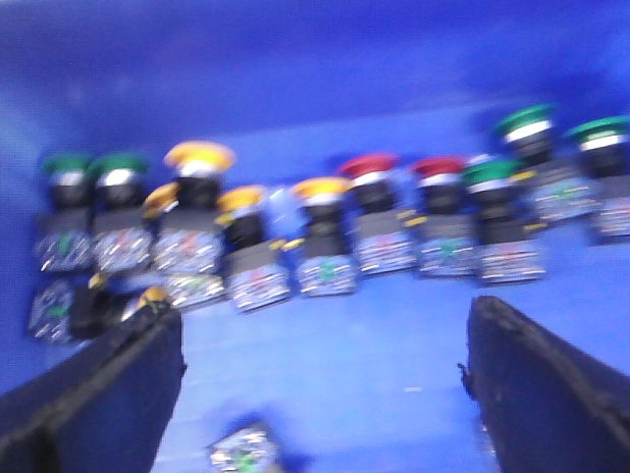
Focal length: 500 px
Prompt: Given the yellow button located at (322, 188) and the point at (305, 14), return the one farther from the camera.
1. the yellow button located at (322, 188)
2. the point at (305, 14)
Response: 1

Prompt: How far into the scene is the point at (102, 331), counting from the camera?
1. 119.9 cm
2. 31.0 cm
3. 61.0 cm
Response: 2

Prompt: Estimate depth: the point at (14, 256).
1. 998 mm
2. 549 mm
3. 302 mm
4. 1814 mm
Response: 3

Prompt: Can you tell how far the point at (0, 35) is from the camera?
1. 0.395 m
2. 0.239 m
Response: 2

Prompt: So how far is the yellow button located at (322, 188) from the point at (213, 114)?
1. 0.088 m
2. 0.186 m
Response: 1

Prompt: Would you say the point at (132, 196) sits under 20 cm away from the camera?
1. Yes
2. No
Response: 2

